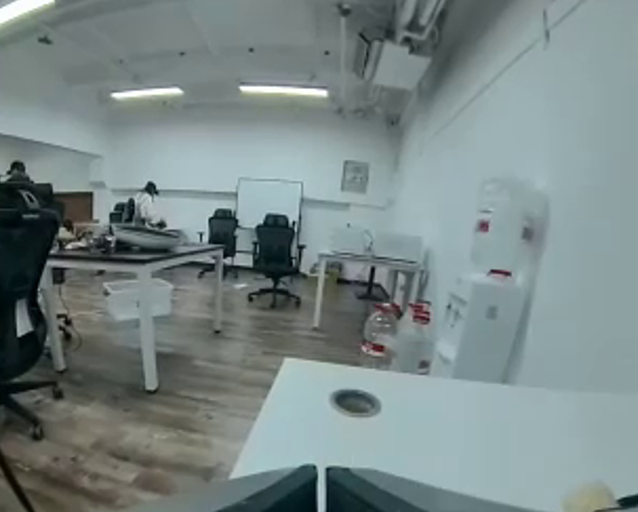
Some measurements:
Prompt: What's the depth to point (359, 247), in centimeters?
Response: Point (359, 247) lies at roughly 296.1 centimeters from the camera.

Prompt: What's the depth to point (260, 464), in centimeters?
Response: Point (260, 464) lies at roughly 24.6 centimeters from the camera.

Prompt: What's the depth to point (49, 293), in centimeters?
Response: Point (49, 293) lies at roughly 155.9 centimeters from the camera.

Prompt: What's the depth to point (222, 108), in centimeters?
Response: Point (222, 108) lies at roughly 565.0 centimeters from the camera.

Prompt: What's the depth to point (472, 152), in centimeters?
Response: Point (472, 152) lies at roughly 228.3 centimeters from the camera.

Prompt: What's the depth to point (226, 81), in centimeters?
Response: Point (226, 81) lies at roughly 504.0 centimeters from the camera.

